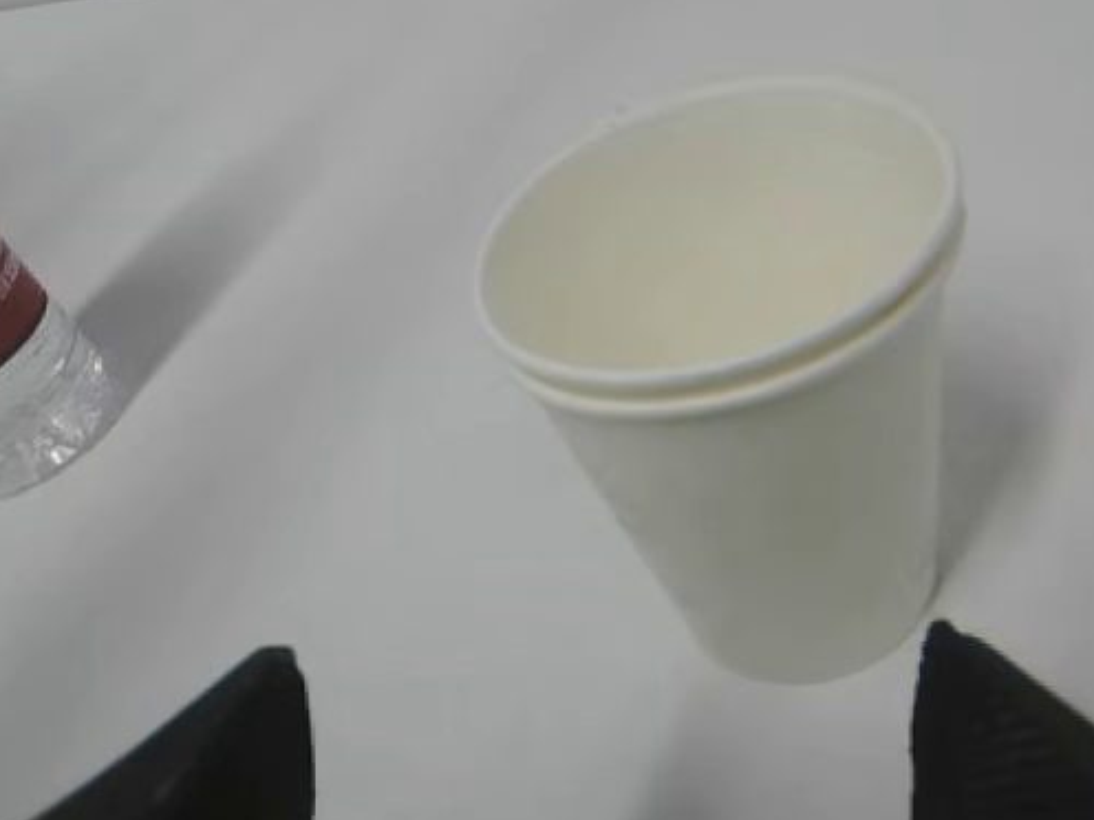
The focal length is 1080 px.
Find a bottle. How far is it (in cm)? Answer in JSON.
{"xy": [9, 389], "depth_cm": 31.0}
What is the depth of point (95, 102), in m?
0.553
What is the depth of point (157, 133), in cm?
50.0
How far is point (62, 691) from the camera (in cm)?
26.8
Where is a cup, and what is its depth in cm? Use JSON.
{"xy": [711, 285], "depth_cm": 18.9}
